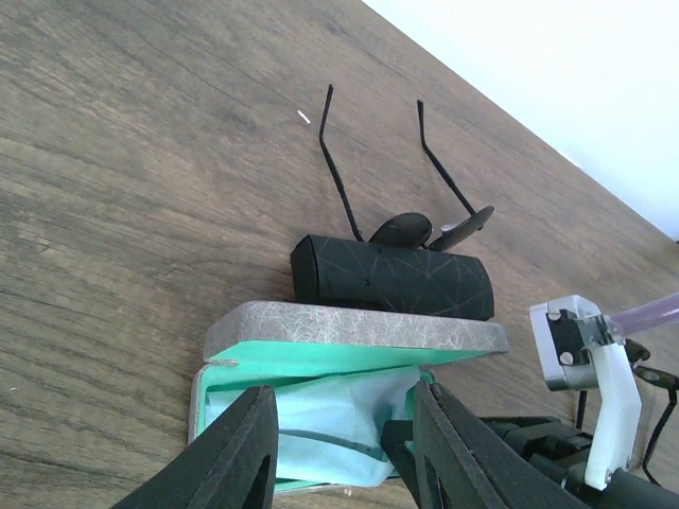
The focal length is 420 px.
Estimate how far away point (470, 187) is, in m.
0.448
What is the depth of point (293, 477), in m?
0.212
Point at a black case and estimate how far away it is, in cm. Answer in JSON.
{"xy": [343, 273], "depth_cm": 25.8}
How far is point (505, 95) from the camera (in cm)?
60.0
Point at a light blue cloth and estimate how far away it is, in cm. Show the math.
Location: (333, 418)
Edges: (347, 376), (350, 484)
Apparent span = √((350 − 347)² + (484 − 376)²) = 108 px
Real span ≈ 5.7 cm
Distance = focal length × real span / apparent span = 420 × 5.7 / 108 = 22.2 cm
